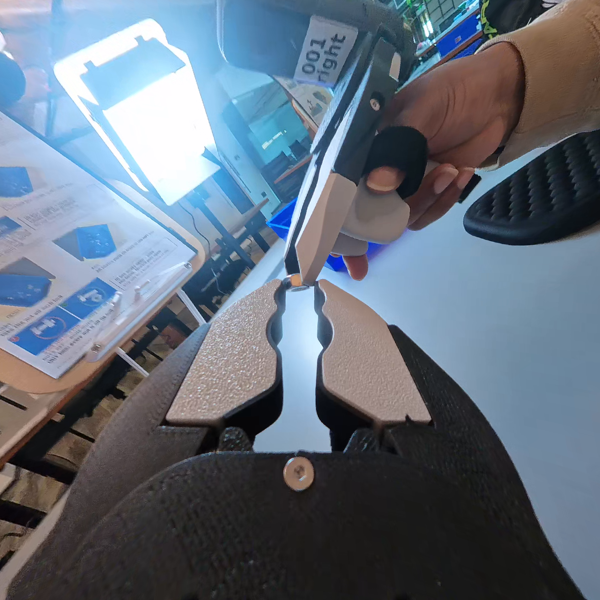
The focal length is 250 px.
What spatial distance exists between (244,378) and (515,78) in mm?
236

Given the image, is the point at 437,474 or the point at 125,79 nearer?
the point at 437,474

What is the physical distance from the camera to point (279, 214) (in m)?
0.66

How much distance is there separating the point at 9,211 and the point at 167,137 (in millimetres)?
351

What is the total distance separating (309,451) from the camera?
0.23 meters

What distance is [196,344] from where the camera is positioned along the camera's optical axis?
86 mm

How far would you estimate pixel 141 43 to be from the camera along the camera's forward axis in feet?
1.50

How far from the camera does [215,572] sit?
38 millimetres

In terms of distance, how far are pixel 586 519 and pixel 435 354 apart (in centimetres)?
12.0

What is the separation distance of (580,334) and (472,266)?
0.387ft

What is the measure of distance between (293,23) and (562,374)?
267mm

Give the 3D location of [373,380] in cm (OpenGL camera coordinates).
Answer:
(2.1, -2.4, -7.3)

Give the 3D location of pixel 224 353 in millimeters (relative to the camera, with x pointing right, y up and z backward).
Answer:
(-24, -18, -82)

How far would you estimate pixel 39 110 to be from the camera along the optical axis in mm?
2965

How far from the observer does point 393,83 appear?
121 millimetres

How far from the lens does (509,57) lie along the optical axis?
0.16 m

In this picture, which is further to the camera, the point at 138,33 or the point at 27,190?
the point at 138,33

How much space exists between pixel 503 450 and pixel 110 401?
4067 mm

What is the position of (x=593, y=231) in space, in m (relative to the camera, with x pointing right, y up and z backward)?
(0.255, 0.059, -0.220)

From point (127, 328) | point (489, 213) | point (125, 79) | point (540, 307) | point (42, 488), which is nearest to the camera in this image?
point (540, 307)

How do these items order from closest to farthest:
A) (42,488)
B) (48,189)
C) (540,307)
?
(540,307)
(48,189)
(42,488)

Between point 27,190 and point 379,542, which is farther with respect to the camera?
point 27,190

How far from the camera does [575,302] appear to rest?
0.19m
